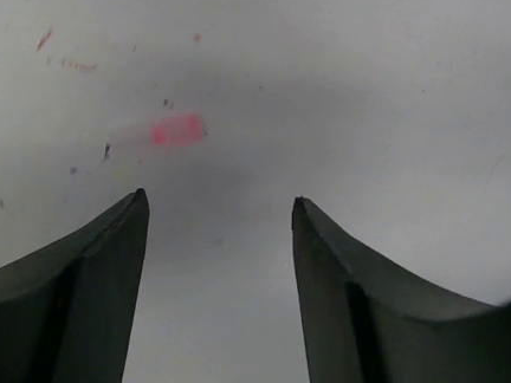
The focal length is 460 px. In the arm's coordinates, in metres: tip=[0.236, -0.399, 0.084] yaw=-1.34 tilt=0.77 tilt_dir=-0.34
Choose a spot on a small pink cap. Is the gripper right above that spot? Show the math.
Small pink cap: at (176, 130)
Spot straight below the gripper: (153, 152)
Offset right in the picture ≈ 0.011 m
Offset up in the picture ≈ 0.009 m
Picture right, in the arm's axes = (cos(yaw), sin(yaw)) = (cos(-1.34), sin(-1.34)) = (0.229, -0.973)
Picture up, in the arm's axes = (-sin(yaw), cos(yaw)) = (0.973, 0.229)
Move = offset right × picture right + offset up × picture up = 0.011 × (0.229, -0.973) + 0.009 × (0.973, 0.229) = (0.011, -0.009) m
Goal = tip + move = (0.236, -0.399) + (0.011, -0.009) = (0.247, -0.408) m
Distance to move = √(0.011² + (-0.009)²) = 0.014 m
Lined up (within 0.02 m)? 0.014 < 0.02, so yes
